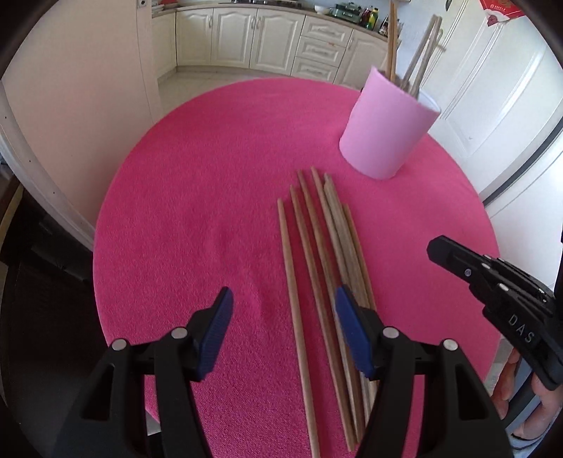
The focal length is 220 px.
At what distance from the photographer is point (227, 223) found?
0.181 m

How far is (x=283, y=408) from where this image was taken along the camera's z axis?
0.398 ft

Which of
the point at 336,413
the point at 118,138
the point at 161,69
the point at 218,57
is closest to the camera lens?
the point at 336,413

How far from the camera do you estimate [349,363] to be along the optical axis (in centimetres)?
13.9

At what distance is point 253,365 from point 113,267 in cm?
14.1

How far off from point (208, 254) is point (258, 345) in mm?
80

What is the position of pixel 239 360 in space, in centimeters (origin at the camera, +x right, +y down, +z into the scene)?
(-3.1, 8.9, 13.4)

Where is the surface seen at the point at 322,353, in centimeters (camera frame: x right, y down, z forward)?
(3.0, 8.9, 14.6)

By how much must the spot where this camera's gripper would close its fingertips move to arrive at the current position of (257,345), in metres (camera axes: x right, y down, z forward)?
(-0.018, 0.044, 0.011)

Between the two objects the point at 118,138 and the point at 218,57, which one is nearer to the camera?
the point at 118,138

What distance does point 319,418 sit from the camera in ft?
0.394

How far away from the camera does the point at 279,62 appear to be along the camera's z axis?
5.030ft

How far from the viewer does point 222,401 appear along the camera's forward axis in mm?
117

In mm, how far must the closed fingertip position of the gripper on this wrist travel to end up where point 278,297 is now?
32

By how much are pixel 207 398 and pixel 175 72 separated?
2567mm

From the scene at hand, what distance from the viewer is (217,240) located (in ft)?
0.567

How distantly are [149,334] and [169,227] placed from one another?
9.1 cm

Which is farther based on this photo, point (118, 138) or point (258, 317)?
point (118, 138)

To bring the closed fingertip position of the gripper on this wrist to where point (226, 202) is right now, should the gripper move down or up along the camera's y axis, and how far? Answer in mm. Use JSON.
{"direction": "up", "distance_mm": 64}

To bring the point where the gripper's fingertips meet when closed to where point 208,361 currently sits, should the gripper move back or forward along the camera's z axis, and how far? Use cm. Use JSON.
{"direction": "back", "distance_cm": 5.8}

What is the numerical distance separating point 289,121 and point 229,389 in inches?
11.70

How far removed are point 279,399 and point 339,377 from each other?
48 mm

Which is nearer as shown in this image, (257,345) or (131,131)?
(257,345)

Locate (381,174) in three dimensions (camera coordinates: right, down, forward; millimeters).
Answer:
(117, -72, 232)

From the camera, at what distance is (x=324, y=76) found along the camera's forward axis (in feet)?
5.213

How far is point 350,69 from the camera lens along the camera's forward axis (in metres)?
1.461

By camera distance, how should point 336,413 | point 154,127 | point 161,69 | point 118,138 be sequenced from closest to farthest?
point 336,413, point 154,127, point 118,138, point 161,69
